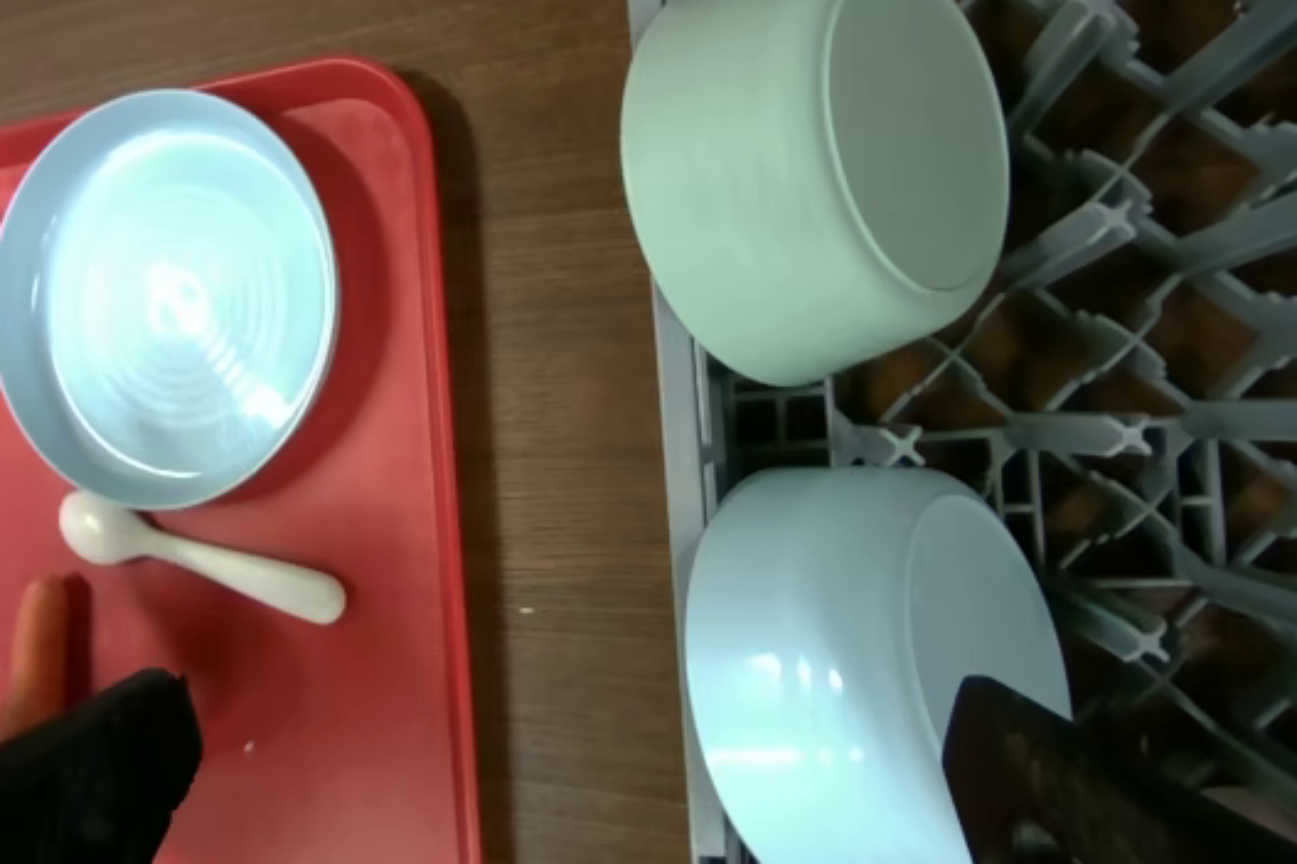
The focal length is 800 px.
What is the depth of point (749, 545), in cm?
19.7
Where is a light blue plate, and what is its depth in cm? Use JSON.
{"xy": [163, 262], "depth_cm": 36.7}
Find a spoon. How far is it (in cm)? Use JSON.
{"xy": [109, 535], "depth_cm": 36.7}
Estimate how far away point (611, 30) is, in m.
0.32
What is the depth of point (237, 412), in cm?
35.7
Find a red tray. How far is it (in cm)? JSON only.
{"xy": [338, 781], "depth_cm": 34.8}
